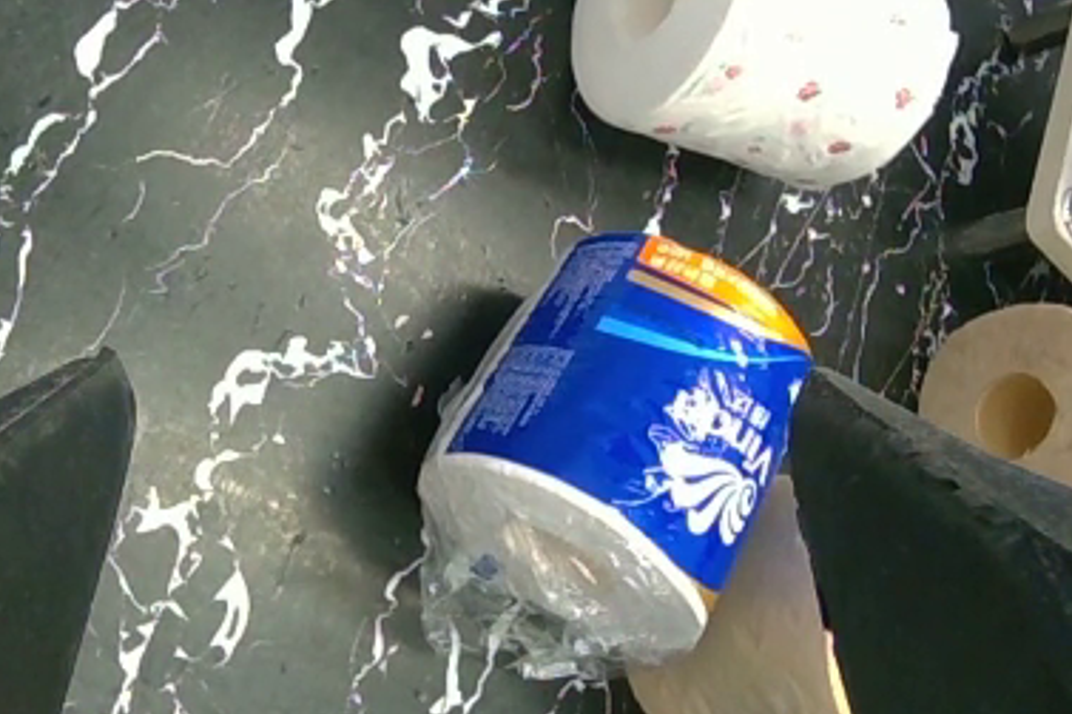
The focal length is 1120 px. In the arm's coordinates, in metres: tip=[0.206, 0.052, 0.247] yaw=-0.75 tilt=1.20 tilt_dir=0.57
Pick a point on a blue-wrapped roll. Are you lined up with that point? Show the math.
Blue-wrapped roll: pixel (644, 436)
Spot straight below the gripper: (47, 468)
Offset right in the image ≈ 0.150 m
Offset up in the image ≈ 0.010 m
Image right, in the arm's axes = (cos(yaw), sin(yaw)) = (cos(-0.75), sin(-0.75)) = (0.732, -0.682)
Image up, in the arm's axes = (-sin(yaw), cos(yaw)) = (0.682, 0.732)
Move = offset right * image right + offset up * image up = 0.150 * (0.732, -0.682) + 0.010 * (0.682, 0.732) = (0.117, -0.095) m
Target = tip + move = (0.206, 0.052) + (0.117, -0.095) = (0.323, -0.043) m
Distance to move = sqrt(0.117^2 + (-0.095)^2) = 0.151 m
Lined up (within 0.02 m)? 0.151 >= 0.02, so no
